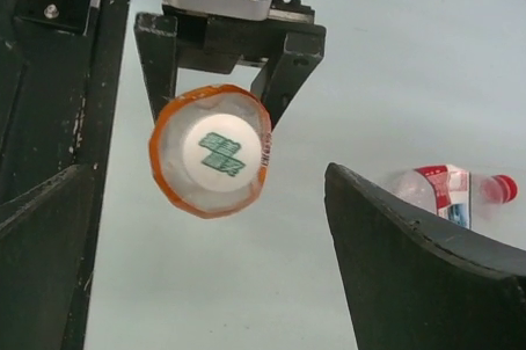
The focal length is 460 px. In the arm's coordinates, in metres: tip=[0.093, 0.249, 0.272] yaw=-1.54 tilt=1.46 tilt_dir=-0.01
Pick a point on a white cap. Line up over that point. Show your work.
White cap: pixel (221, 147)
Spot straight below the gripper: (106, 311)
Gap right in the image ≈ 0.010 m
Gap up in the image ≈ 0.018 m
Image right, in the arm's axes = (cos(yaw), sin(yaw)) = (cos(-1.54), sin(-1.54)) = (0.031, -1.000)
Image up, in the arm's axes = (-sin(yaw), cos(yaw)) = (1.000, 0.031)
Move = gap right × image right + gap up × image up = 0.010 × (0.031, -1.000) + 0.018 × (1.000, 0.031) = (0.018, -0.009) m
Target = tip + move = (0.093, 0.249) + (0.018, -0.009) = (0.111, 0.240) m
Length of the move = √(0.018² + (-0.009)²) = 0.02012 m
Lined up already (within 0.02 m)? 0.02012 ≥ 0.02, so no
